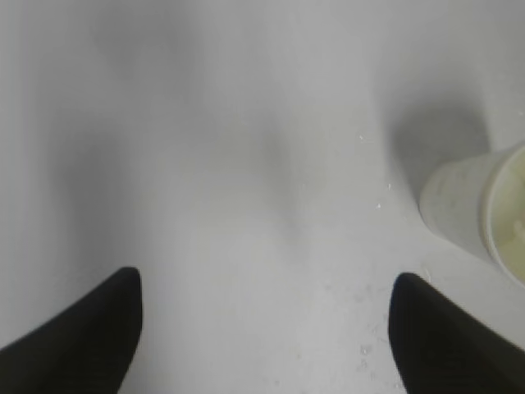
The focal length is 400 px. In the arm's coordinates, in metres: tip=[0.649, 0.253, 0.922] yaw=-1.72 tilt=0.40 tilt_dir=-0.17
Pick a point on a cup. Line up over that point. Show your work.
Cup: pixel (472, 197)
Going straight down, the gripper lands at: (264, 239)
Error right in the image ≈ 0.098 m
Error up in the image ≈ 0.028 m
Image right, in the arm's axes = (cos(yaw), sin(yaw)) = (cos(-1.72), sin(-1.72)) = (-0.149, -0.989)
Image up, in the arm's axes = (-sin(yaw), cos(yaw)) = (0.989, -0.149)
Move = error right × image right + error up × image up = 0.098 × (-0.149, -0.989) + 0.028 × (0.989, -0.149) = (0.013, -0.101) m
Goal = tip + move = (0.649, 0.253) + (0.013, -0.101) = (0.662, 0.152) m
Length of the move = √(0.013² + (-0.101)²) = 0.102 m
Lined up before moving (within 0.02 m)? 0.102 ≥ 0.02, so no
